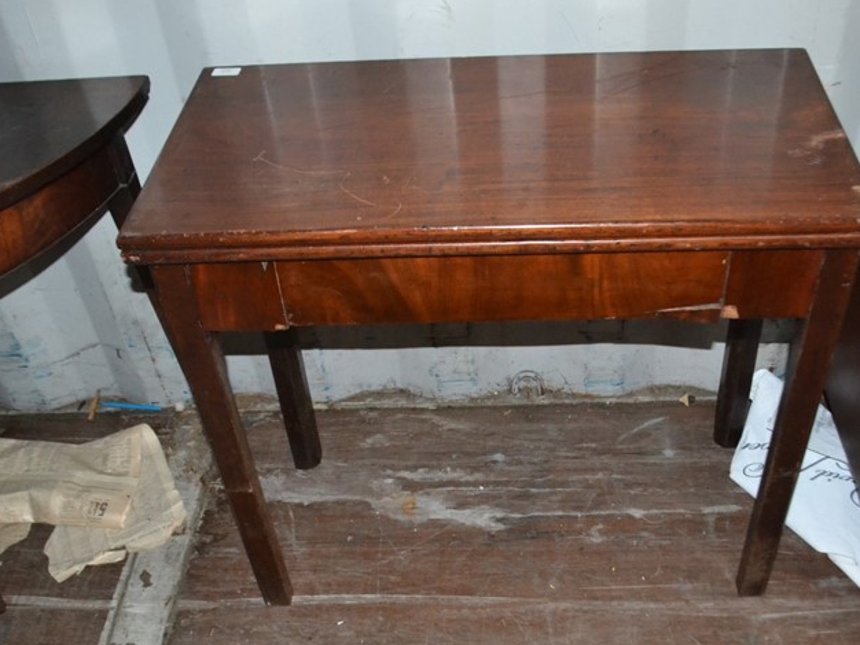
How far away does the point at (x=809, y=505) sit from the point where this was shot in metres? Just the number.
2.01
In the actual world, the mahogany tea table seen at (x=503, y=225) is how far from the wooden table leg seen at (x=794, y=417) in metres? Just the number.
0.49
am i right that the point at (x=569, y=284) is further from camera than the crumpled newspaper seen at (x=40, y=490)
no
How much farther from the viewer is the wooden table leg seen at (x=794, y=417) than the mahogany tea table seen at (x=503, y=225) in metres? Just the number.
0.21
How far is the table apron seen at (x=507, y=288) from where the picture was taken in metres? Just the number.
1.49
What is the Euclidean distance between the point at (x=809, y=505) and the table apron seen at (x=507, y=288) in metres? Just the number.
0.78
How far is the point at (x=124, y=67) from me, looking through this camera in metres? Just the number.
1.90
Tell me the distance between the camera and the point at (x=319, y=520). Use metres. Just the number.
2.07
